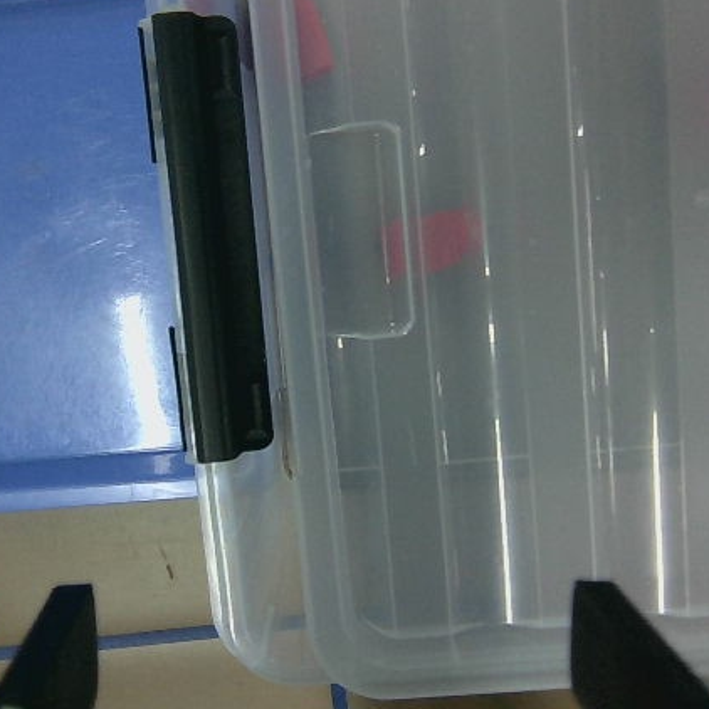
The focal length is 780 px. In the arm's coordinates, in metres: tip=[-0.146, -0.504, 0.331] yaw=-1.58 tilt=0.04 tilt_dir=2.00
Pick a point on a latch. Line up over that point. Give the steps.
Latch: at (215, 241)
Going straight down, the gripper lands at: (317, 338)
Error right in the picture ≈ -0.043 m
Error up in the picture ≈ 0.067 m
Picture right, in the arm's axes = (cos(yaw), sin(yaw)) = (cos(-1.58), sin(-1.58)) = (-0.009, -1.000)
Picture up, in the arm's axes = (-sin(yaw), cos(yaw)) = (1.000, -0.009)
Move = error right × picture right + error up × picture up = -0.043 × (-0.009, -1.000) + 0.067 × (1.000, -0.009) = (0.067, 0.042) m
Target = tip + move = (-0.146, -0.504) + (0.067, 0.042) = (-0.079, -0.462) m
Distance to move = √(0.067² + 0.042²) = 0.079 m
Lined up to begin with (within 0.02 m)? 0.079 ≥ 0.02, so no
